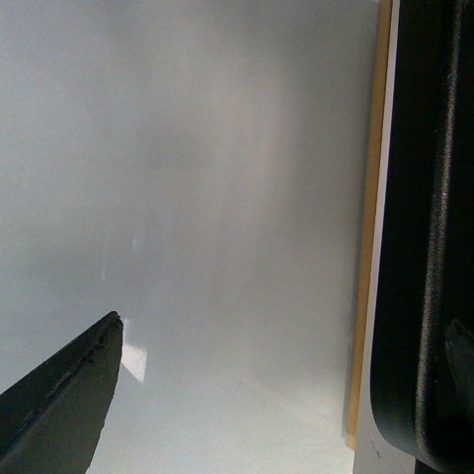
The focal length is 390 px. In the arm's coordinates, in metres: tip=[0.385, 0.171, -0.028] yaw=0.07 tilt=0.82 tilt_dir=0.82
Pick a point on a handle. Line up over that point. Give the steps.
Handle: pixel (439, 248)
Where the gripper would land: (114, 283)
Offset right in the picture ≈ 0.017 m
Offset up in the picture ≈ 0.022 m
Picture right, in the arm's axes = (cos(yaw), sin(yaw)) = (cos(0.07), sin(0.07)) = (0.998, 0.070)
Picture up, in the arm's axes = (-sin(yaw), cos(yaw)) = (-0.070, 0.998)
Move = offset right × picture right + offset up × picture up = 0.017 × (0.998, 0.070) + 0.022 × (-0.070, 0.998) = (0.015, 0.023) m
Goal = tip + move = (0.385, 0.171) + (0.015, 0.023) = (0.400, 0.194) m
Length of the move = √(0.015² + 0.023²) = 0.027 m
Lined up before the move (within 0.02 m)? 0.027 ≥ 0.02, so no
